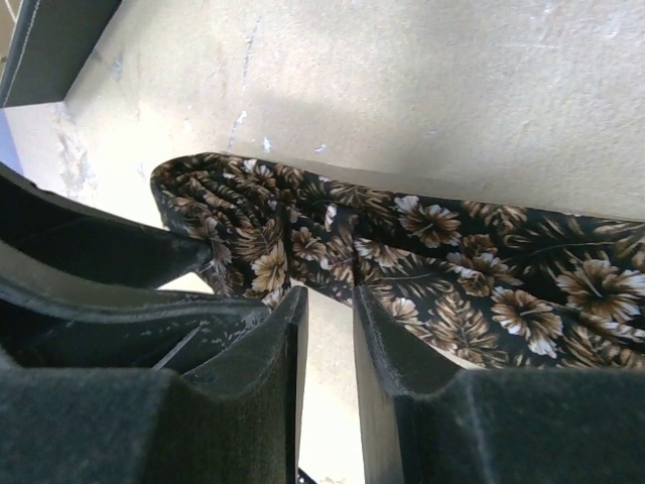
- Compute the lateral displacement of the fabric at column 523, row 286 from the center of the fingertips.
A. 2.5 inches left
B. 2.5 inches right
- B. 2.5 inches right
